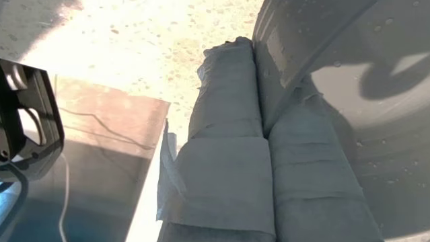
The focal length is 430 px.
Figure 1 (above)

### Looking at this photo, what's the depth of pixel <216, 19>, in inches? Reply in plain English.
About 9.0 inches from the camera.

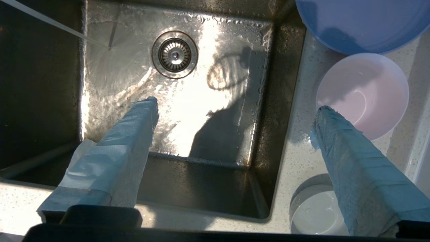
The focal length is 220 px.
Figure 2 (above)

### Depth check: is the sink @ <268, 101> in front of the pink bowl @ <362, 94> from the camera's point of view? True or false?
False.

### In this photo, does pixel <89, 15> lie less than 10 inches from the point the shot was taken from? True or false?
False.

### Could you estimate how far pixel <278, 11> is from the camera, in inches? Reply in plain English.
About 18.1 inches.

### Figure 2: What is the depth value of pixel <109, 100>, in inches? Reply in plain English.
Close to 22.7 inches.

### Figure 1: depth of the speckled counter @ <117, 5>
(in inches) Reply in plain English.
It's 9.0 inches away.

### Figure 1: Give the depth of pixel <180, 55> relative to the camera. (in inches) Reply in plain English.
Estimated at 9.9 inches.

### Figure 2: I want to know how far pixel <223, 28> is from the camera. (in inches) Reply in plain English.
21.1 inches from the camera.

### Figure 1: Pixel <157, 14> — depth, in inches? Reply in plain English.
The camera is 9.1 inches from pixel <157, 14>.

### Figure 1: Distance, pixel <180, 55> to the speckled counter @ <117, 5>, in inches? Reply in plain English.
Estimated: 1.8 inches.

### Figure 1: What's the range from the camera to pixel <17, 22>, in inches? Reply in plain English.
9.6 inches.

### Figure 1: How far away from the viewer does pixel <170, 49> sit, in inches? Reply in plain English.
Around 9.7 inches.

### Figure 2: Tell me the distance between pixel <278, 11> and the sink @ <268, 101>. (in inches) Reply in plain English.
Estimated: 7.5 inches.

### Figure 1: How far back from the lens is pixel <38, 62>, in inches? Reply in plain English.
It's about 10.3 inches away.

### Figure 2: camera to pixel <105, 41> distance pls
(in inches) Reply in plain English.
21.7 inches, roughly.

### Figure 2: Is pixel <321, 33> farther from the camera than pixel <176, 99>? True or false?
False.

